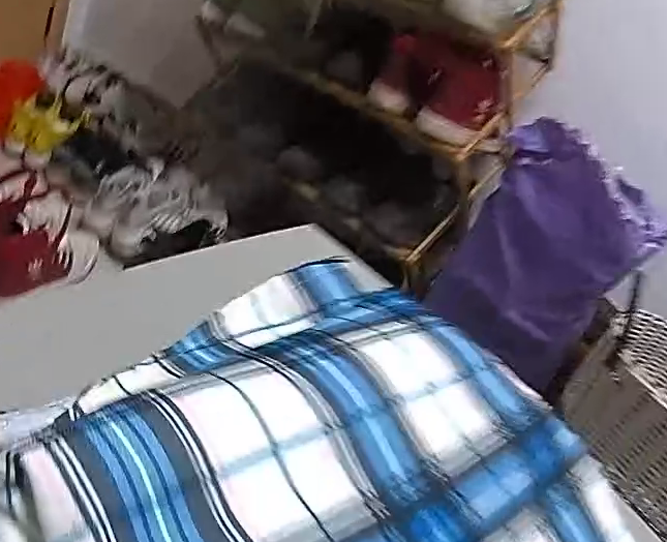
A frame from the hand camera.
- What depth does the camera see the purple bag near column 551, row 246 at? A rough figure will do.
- It's 38 in away.
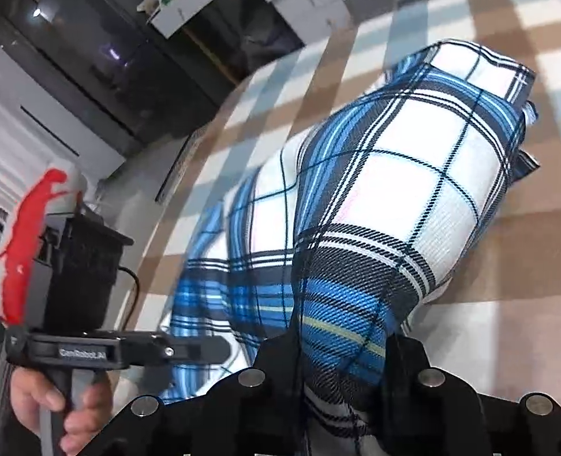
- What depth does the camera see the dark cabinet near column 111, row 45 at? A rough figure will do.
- It's 69 in away.
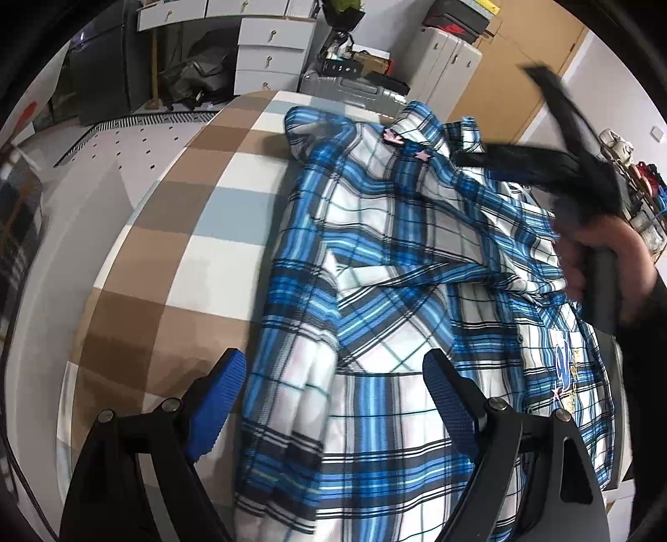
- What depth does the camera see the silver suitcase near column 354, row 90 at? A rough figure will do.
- It's 34 in away.
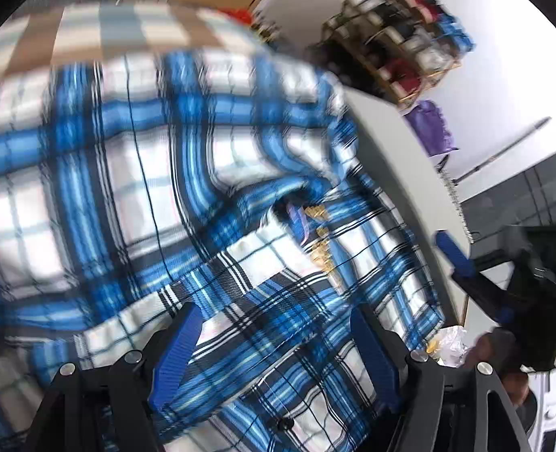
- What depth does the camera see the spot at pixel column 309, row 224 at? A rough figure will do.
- It's 8 in away.
